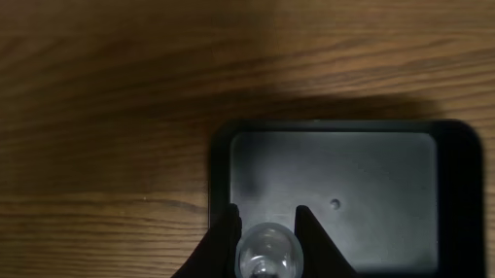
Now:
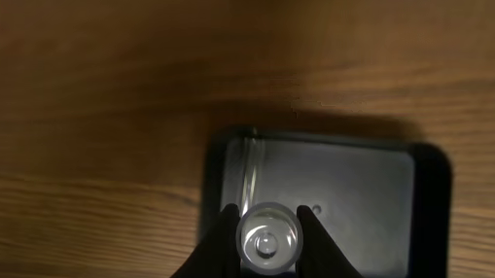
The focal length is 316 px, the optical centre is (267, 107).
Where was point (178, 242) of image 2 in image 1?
[186, 254]
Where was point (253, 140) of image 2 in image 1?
[257, 134]
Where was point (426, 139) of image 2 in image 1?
[446, 116]
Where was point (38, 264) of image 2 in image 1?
out of view
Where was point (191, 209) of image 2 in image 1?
[196, 216]
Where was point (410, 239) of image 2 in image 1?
[436, 225]
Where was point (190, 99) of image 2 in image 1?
[183, 94]
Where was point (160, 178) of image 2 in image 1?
[158, 185]
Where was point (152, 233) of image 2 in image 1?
[154, 247]
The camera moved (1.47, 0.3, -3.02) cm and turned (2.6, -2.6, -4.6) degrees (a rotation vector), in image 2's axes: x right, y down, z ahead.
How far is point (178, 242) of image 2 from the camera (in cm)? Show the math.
In image 1: (186, 254)
Lens distortion: small
With the camera's turn undone = (186, 254) rotated by (-2.6, 2.6, 4.6) degrees = (187, 263)
Shift in y = 263 − 242 = 21 px
Pixels from centre = 263 − 107 = 156 px
Depth = (focal length × move down − pixels from centre × move ahead) ÷ shift = (316 × 0.3 − 156 × (-3.02)) ÷ 21 = (94.8 − (-471.12)) ÷ 21 = 565.92 ÷ 21 = 26.9 cm
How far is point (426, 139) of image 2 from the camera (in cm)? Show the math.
In image 1: (446, 116)
Lens distortion: small
With the camera's turn undone = (446, 116) rotated by (-2.6, 2.6, 4.6) degrees = (464, 146)
Shift in x = 464 − 426 = 38 px
Pixels from centre = 464 − 267 = 197 px
Depth = (focal length × move right − pixels from centre × move ahead) ÷ shift = (316 × 1.47 − 197 × (-3.02)) ÷ 38 = (464.52 − (-594.94)) ÷ 38 = 1059.46 ÷ 38 = 27.9 cm
